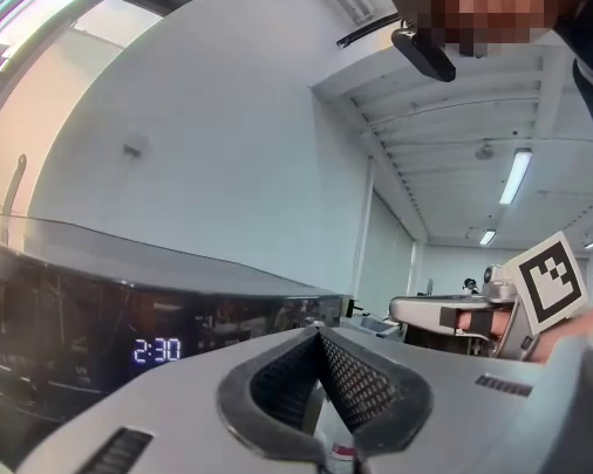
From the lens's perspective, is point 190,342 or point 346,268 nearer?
point 190,342

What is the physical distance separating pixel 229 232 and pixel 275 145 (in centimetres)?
66.5

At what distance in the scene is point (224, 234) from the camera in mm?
940

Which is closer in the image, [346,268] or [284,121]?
[284,121]

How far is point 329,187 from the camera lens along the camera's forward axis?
1540 millimetres

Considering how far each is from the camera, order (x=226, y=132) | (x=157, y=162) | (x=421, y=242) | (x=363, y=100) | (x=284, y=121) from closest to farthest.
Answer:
(x=157, y=162)
(x=226, y=132)
(x=284, y=121)
(x=363, y=100)
(x=421, y=242)

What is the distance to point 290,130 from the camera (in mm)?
1211

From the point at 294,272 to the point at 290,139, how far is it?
980 mm

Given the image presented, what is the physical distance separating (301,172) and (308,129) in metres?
0.413

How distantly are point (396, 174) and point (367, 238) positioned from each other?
1194mm

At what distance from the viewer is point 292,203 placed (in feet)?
4.116

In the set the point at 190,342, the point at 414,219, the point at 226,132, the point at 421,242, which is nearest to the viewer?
the point at 190,342

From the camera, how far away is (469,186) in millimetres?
2114

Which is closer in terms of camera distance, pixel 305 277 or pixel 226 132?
pixel 226 132

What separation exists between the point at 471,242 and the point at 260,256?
19.055ft

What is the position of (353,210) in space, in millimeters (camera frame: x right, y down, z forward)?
(610, -295, 1828)

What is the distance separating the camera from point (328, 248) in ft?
5.082

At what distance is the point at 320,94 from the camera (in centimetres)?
138.5

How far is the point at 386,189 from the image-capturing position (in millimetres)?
2656

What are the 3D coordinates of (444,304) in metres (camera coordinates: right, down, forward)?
(0.132, 0.061, 0.121)

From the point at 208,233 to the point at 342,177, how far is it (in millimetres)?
1347

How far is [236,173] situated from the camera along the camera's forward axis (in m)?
0.967

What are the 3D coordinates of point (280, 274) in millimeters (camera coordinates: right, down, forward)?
(-110, 258, 1197)
